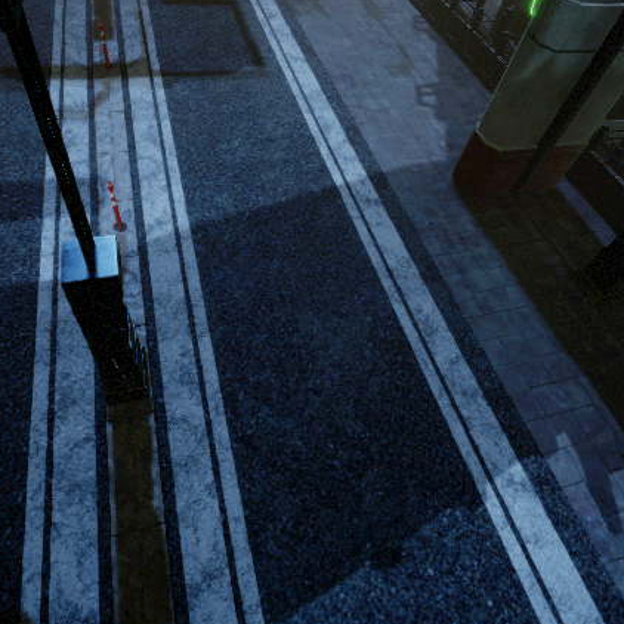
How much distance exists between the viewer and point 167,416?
237 inches

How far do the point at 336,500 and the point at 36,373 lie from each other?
4.01 meters

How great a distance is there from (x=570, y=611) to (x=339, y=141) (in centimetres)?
804

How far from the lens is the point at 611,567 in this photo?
19.5ft

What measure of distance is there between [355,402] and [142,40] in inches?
383

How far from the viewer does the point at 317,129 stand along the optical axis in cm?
955

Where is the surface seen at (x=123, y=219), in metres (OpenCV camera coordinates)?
(-3.08, -1.53, 7.46)

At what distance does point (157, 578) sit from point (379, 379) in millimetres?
3460

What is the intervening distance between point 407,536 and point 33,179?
7.72 metres

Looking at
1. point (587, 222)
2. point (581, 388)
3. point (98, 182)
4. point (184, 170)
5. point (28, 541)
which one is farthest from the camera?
point (587, 222)

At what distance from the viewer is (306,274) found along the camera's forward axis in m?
7.48

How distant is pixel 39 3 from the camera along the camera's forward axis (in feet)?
34.9

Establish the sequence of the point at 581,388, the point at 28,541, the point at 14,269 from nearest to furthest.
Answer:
the point at 28,541 < the point at 14,269 < the point at 581,388

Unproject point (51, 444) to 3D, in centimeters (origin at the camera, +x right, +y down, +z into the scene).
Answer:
(-303, 150, 559)

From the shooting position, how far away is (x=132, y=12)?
11.1 m

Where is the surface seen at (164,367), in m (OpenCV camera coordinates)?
(-1.96, 0.70, 6.33)

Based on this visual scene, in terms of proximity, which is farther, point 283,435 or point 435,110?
point 435,110

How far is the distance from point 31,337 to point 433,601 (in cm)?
571

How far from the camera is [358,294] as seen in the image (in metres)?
7.43

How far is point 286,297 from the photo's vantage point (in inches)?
283

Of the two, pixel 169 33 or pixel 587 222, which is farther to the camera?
pixel 169 33

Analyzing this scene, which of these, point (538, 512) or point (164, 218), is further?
point (164, 218)

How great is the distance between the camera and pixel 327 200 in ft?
27.7
